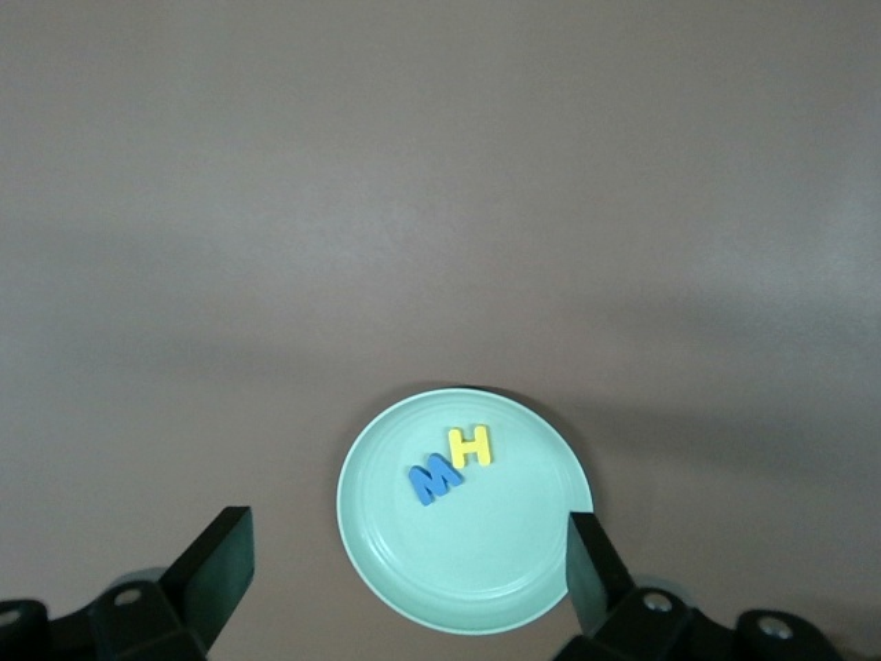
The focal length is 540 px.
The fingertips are 10.4 in off the table.
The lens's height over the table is 16.4 in.
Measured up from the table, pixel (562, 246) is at 0.0 in.
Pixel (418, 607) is 0.7 in above the table.
